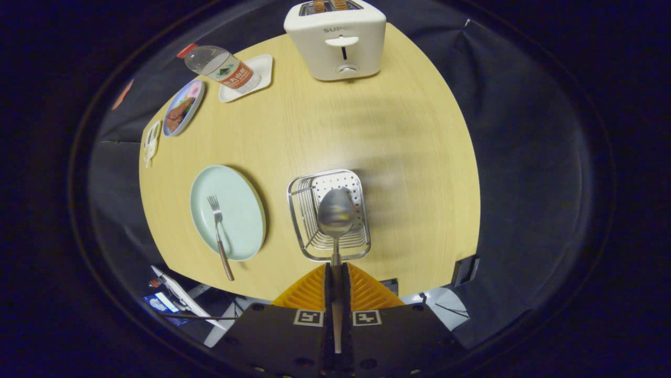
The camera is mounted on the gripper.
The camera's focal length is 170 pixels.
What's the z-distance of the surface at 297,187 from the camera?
The depth is 25.9 cm.
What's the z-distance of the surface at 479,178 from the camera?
The depth is 24.1 cm.
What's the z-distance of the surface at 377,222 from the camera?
The depth is 26.5 cm.
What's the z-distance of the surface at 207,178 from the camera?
The depth is 25.7 cm.
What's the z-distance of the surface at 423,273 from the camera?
The depth is 27.3 cm.
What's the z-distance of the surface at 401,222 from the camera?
The depth is 26.2 cm.
